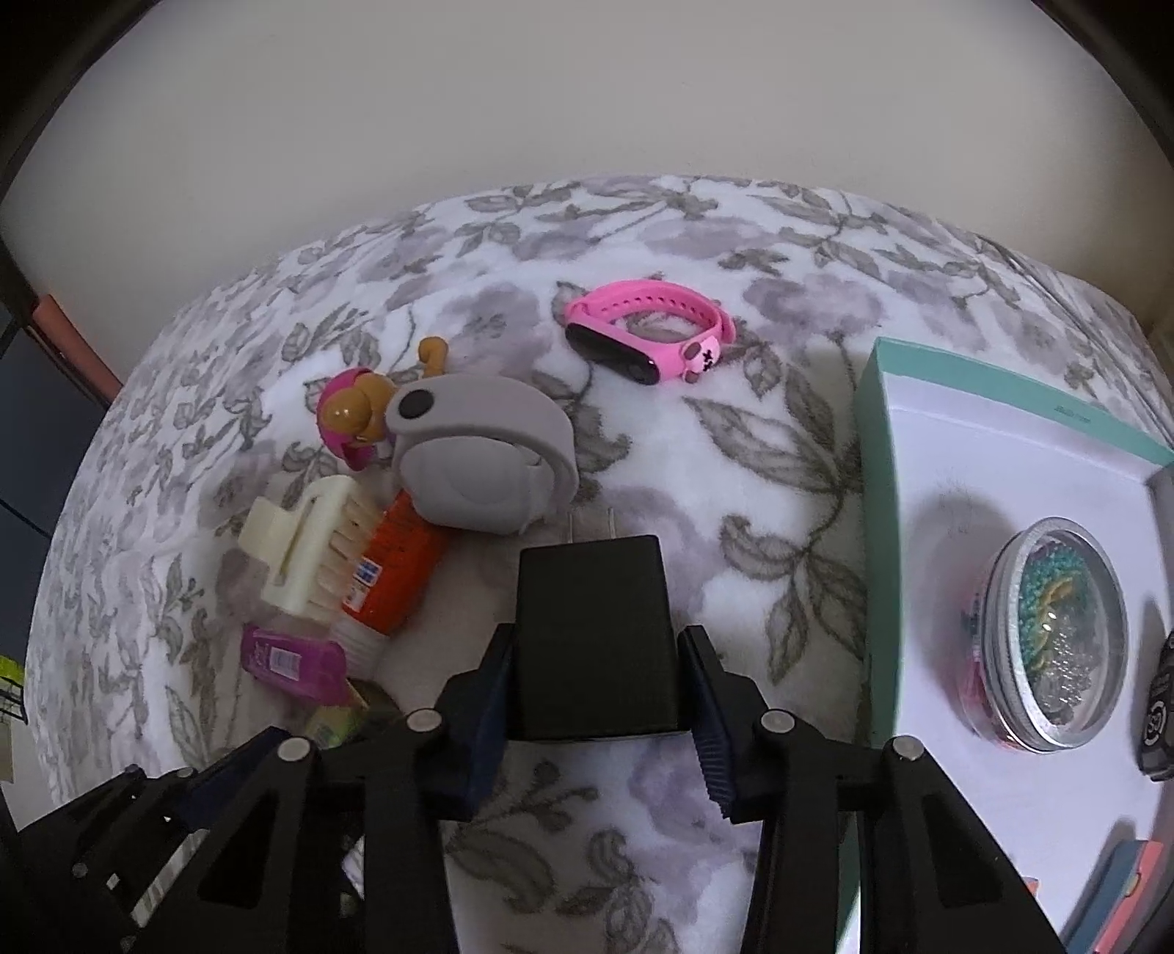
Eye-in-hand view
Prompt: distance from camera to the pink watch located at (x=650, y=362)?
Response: The depth of the pink watch located at (x=650, y=362) is 6.2 in.

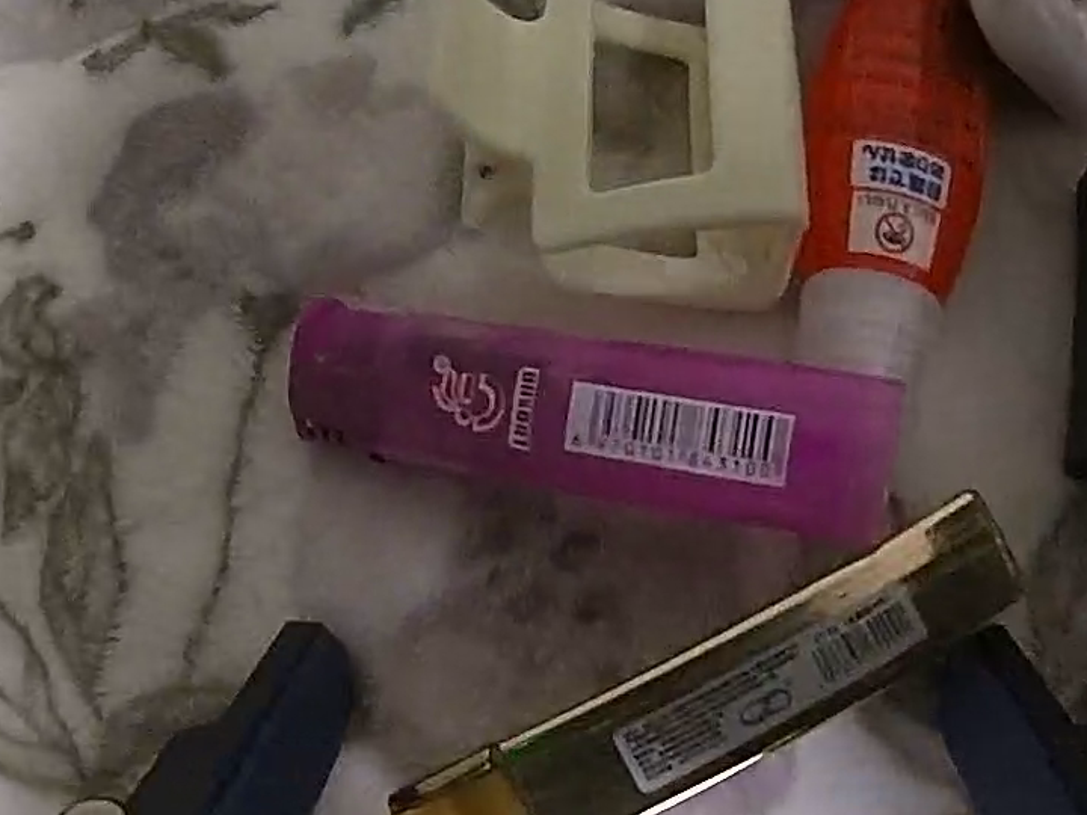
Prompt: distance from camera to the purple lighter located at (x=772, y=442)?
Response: The depth of the purple lighter located at (x=772, y=442) is 4.1 in.

